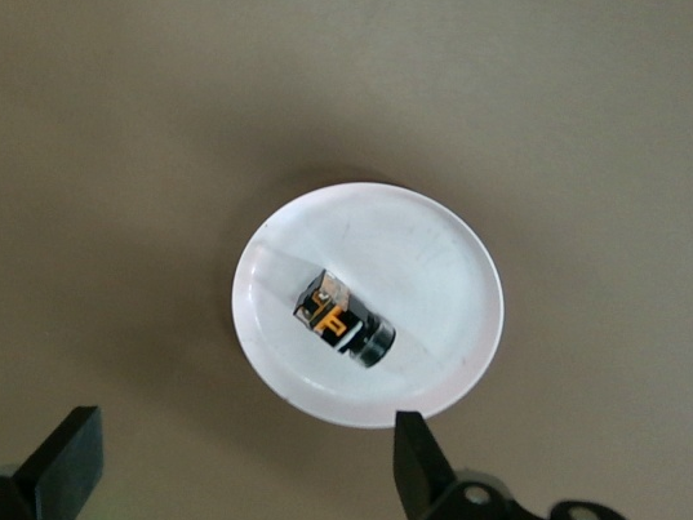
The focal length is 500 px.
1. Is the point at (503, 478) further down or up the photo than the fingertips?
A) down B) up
A)
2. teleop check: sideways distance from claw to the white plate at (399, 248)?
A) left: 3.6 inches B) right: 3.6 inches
B)
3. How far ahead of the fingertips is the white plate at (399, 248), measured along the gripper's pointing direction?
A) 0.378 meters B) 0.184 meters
B)
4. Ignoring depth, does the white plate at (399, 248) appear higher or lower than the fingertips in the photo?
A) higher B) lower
A)
